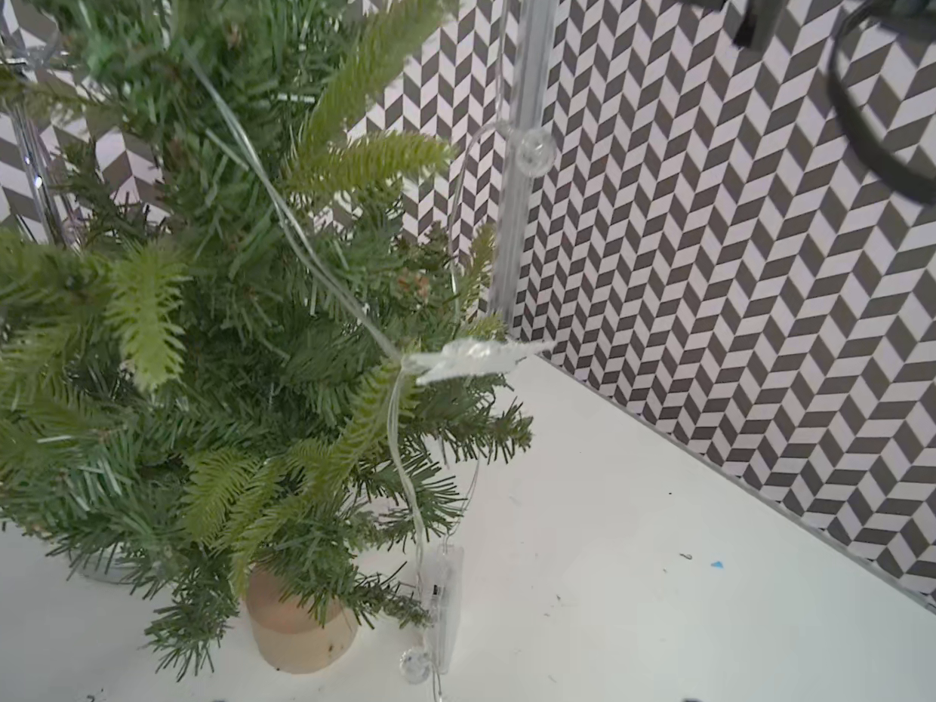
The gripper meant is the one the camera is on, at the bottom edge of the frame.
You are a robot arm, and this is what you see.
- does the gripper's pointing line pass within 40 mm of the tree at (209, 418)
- No
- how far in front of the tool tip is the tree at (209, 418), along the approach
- I'd say 10.8 cm.
